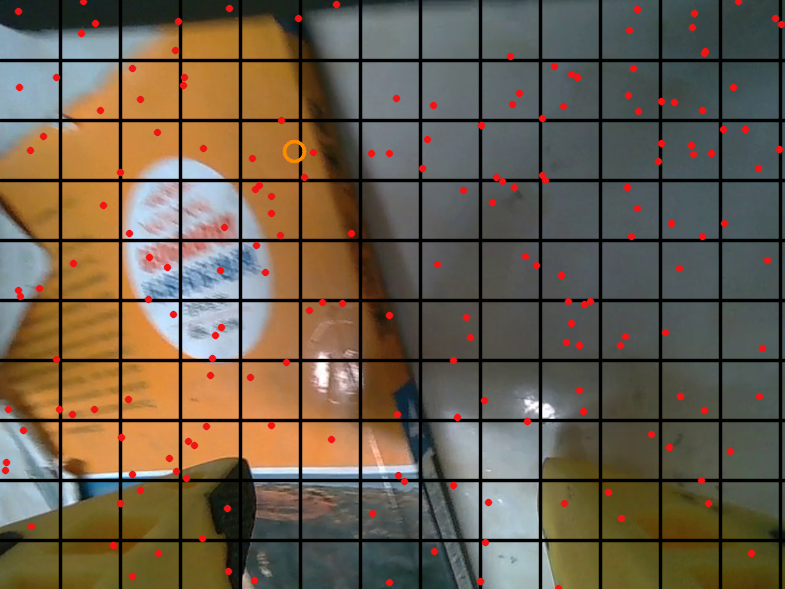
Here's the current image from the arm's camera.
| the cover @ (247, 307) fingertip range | 5.1 cm |
